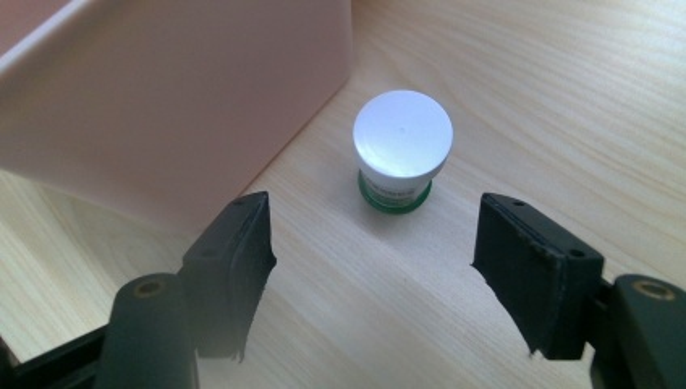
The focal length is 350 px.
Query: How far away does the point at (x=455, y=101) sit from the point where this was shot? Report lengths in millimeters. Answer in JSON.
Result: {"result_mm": 206}
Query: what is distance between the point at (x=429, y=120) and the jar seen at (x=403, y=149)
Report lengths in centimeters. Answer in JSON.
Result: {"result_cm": 1.7}
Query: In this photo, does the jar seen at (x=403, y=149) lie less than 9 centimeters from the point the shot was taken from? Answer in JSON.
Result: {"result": false}
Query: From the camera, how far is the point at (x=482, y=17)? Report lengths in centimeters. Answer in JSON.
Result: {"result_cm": 22.3}
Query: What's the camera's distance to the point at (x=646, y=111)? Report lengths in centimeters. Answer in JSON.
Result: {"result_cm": 19.3}
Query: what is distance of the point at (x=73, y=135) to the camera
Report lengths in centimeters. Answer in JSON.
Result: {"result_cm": 9.7}
